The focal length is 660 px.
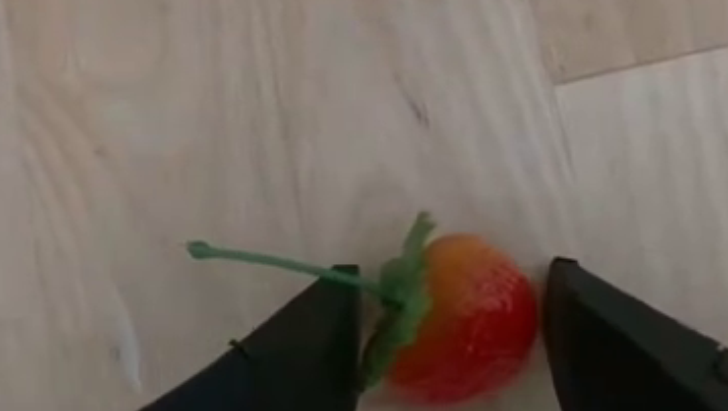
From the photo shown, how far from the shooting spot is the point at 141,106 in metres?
0.110

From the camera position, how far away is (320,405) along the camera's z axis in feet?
0.246

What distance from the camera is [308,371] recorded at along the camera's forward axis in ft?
0.231

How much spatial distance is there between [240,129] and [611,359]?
66 mm

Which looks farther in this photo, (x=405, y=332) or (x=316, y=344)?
(x=405, y=332)

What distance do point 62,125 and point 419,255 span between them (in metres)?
0.063

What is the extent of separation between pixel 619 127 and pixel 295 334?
0.203ft

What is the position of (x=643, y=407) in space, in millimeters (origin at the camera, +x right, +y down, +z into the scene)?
(31, 22, 72)

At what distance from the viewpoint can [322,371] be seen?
75 millimetres

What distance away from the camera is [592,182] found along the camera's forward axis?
4.11 inches

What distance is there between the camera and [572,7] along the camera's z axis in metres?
0.106

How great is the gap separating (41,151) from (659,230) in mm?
102

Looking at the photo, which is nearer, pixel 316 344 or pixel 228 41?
pixel 316 344

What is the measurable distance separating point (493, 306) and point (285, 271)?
0.110ft

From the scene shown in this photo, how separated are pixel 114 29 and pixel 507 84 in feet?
0.216

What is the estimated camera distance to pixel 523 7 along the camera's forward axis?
0.106m

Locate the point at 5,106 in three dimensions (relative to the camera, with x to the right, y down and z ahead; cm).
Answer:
(-6.0, -1.7, 11.1)

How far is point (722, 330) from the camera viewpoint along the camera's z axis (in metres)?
0.102

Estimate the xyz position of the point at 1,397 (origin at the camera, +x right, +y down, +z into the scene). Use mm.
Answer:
(-59, 31, 110)

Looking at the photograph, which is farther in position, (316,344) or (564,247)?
(564,247)

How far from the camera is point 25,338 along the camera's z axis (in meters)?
0.110
